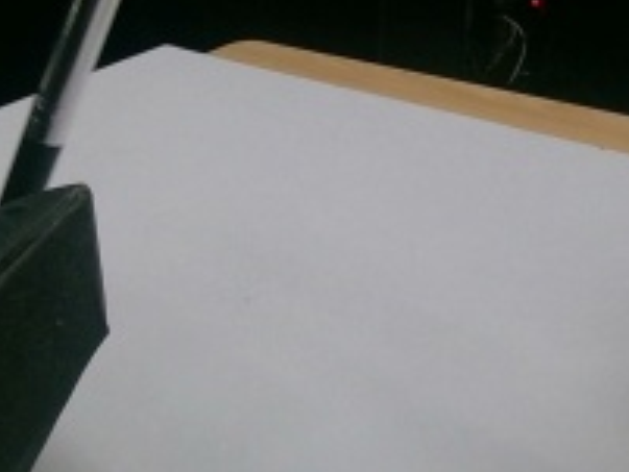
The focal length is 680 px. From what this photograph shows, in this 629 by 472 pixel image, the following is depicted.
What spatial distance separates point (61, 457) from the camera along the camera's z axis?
0.792 feet

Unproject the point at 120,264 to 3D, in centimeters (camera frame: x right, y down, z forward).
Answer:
(-9.4, 1.3, 33.7)

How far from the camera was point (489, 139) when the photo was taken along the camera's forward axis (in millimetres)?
420

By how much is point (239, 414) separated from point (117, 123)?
0.30m

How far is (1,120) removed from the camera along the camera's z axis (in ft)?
1.65

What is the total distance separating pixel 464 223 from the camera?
0.34 metres

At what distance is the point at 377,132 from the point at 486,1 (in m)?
1.55

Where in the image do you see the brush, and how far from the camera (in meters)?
(76, 26), 0.115 meters

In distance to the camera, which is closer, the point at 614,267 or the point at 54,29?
the point at 614,267

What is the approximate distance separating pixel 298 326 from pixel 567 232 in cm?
14.3

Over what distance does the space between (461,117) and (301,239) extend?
170mm

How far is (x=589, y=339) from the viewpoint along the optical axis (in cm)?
26.7

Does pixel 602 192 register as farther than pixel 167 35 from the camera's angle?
No

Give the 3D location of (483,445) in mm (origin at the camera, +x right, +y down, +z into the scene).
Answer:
(57, 70, 230)

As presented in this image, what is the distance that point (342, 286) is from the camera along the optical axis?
0.31 metres

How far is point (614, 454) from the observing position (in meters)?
0.22

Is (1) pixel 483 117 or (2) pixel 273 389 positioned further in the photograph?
(1) pixel 483 117

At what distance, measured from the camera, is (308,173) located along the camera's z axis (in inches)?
15.72
